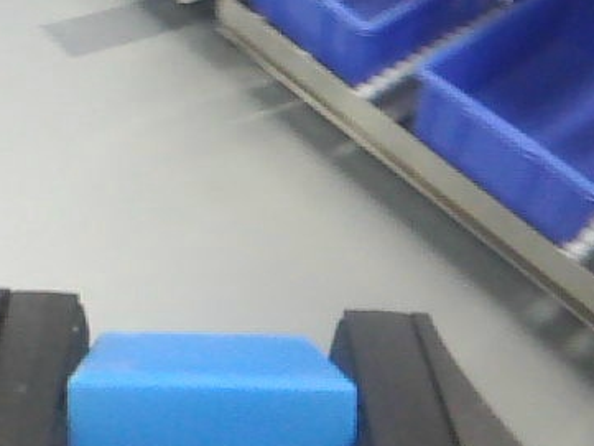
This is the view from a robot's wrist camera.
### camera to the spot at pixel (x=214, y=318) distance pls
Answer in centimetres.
The spot at pixel (x=214, y=318) sits about 137.2 cm away.

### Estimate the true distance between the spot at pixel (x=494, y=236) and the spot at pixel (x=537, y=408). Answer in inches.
About 10.9 in, straight-line.

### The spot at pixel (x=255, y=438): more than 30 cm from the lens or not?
no

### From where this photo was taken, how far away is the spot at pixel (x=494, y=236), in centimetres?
About 140.4 cm.

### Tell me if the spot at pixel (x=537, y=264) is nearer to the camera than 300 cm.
yes

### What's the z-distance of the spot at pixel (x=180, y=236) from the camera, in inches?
57.3 in.

